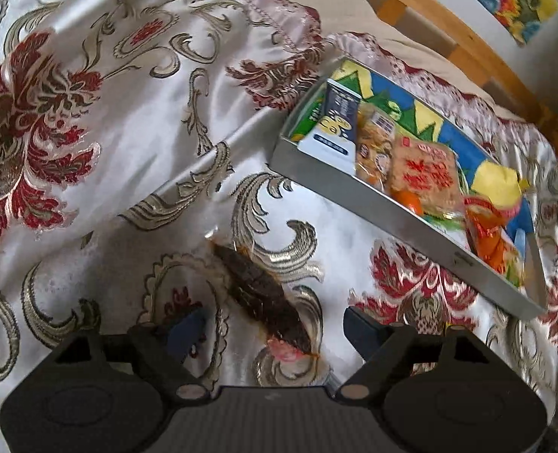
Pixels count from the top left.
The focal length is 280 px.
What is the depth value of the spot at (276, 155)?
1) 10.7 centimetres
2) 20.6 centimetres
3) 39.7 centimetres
2) 20.6 centimetres
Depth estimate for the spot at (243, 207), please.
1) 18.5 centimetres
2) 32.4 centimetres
1) 18.5 centimetres
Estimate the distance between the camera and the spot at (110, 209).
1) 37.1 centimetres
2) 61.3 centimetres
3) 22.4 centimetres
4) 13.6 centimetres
4) 13.6 centimetres
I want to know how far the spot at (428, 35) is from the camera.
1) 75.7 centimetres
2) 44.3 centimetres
2) 44.3 centimetres
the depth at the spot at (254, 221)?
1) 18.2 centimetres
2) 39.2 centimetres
1) 18.2 centimetres
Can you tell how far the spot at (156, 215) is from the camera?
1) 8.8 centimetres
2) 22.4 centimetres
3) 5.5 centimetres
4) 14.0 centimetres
4) 14.0 centimetres
